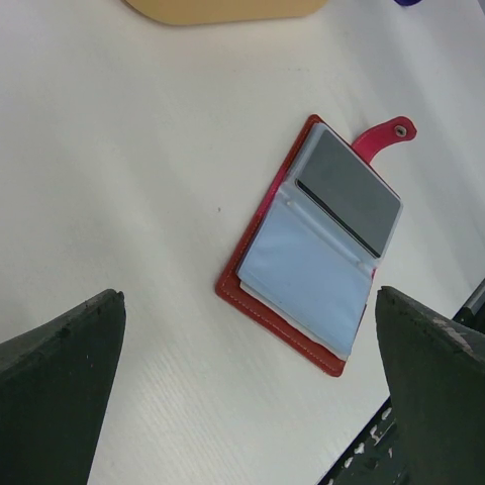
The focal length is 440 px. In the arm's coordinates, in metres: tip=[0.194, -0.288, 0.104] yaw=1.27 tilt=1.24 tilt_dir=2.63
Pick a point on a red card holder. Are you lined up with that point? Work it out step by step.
Red card holder: at (394, 131)
Going straight down, the gripper lands at: (154, 326)
Offset right in the picture ≈ 0.167 m
Offset up in the picture ≈ 0.151 m
Picture right, in the arm's axes = (cos(yaw), sin(yaw)) = (cos(1.27), sin(1.27)) = (0.296, 0.955)
Picture up, in the arm's axes = (-sin(yaw), cos(yaw)) = (-0.955, 0.296)
Move = offset right * picture right + offset up * picture up = 0.167 * (0.296, 0.955) + 0.151 * (-0.955, 0.296) = (-0.095, 0.204) m
Target = tip + move = (0.194, -0.288) + (-0.095, 0.204) = (0.099, -0.084) m
Length of the move = sqrt((-0.095)^2 + 0.204^2) = 0.225 m
Lined up (within 0.02 m)? 0.225 >= 0.02, so no
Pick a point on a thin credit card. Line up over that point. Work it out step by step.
Thin credit card: at (337, 181)
Going straight down, the gripper lands at: (154, 326)
Offset right in the picture ≈ 0.120 m
Offset up in the picture ≈ 0.105 m
Picture right, in the arm's axes = (cos(yaw), sin(yaw)) = (cos(1.27), sin(1.27)) = (0.296, 0.955)
Picture up, in the arm's axes = (-sin(yaw), cos(yaw)) = (-0.955, 0.296)
Move = offset right * picture right + offset up * picture up = 0.120 * (0.296, 0.955) + 0.105 * (-0.955, 0.296) = (-0.065, 0.146) m
Target = tip + move = (0.194, -0.288) + (-0.065, 0.146) = (0.129, -0.142) m
Length of the move = sqrt((-0.065)^2 + 0.146^2) = 0.160 m
Lined up before moving (within 0.02 m)? 0.160 >= 0.02, so no
